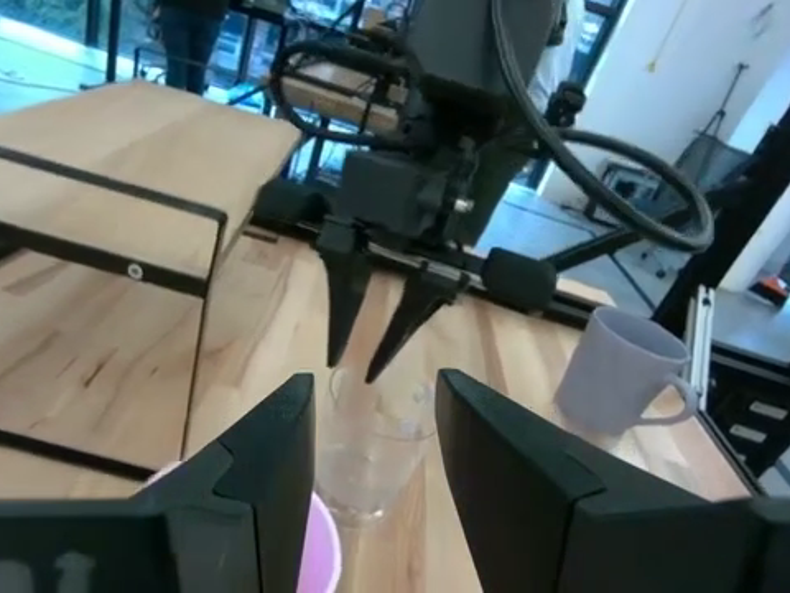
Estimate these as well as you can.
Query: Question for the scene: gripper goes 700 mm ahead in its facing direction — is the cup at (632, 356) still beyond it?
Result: no
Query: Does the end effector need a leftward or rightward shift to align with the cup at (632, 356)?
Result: right
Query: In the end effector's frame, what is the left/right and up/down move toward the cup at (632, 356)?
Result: 261 mm to the right and 150 mm down
